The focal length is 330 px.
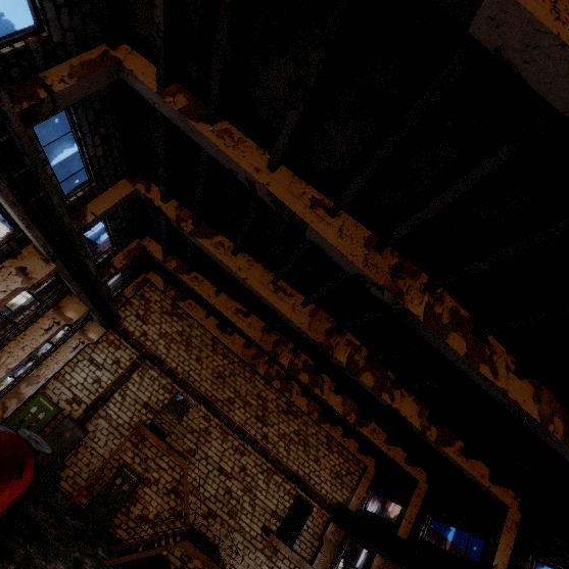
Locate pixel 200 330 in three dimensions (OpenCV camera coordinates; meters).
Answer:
(-5.01, 2.76, 19.18)

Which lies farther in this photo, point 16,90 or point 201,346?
point 201,346

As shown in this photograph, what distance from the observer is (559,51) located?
339 centimetres

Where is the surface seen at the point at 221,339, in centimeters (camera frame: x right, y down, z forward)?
(-375, 327, 1899)

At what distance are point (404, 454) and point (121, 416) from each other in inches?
561

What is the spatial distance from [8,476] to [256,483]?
1237 centimetres

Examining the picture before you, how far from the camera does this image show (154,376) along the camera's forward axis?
1749 cm

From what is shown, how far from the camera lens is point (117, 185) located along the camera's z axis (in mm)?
10892

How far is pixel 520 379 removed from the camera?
764 centimetres

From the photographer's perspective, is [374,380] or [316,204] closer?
[316,204]

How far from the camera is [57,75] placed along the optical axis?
21.4 feet

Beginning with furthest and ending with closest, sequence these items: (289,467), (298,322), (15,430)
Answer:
(289,467) > (15,430) > (298,322)

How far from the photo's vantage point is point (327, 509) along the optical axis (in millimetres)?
17974

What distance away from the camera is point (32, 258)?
923cm

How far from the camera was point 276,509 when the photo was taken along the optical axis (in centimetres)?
1719

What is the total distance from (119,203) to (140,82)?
470 centimetres

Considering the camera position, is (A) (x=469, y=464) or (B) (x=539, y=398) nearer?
(B) (x=539, y=398)

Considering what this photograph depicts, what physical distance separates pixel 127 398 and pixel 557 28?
19215mm

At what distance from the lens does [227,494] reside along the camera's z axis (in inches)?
656

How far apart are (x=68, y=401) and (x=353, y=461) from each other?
16158 millimetres

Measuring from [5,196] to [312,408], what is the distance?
17466 millimetres

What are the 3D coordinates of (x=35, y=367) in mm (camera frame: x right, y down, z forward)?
(-12215, 4061, 15298)

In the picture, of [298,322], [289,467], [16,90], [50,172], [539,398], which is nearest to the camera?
[16,90]
